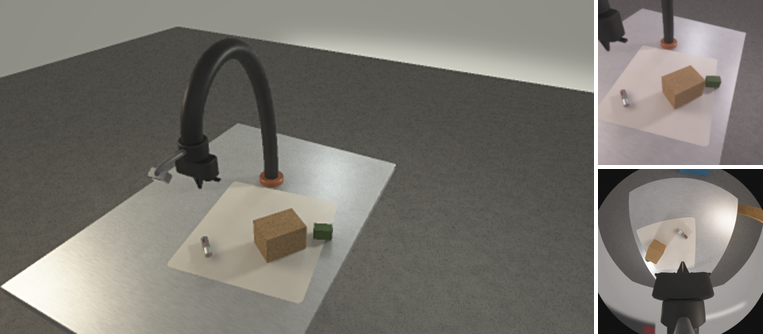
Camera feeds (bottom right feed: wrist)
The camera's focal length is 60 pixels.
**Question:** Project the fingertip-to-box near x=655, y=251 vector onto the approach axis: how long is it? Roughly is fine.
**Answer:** Around 13 cm.

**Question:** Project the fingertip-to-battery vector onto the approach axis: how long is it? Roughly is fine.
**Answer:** Around 20 cm.

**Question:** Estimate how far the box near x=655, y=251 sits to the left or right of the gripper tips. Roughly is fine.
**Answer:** 15 cm to the left.

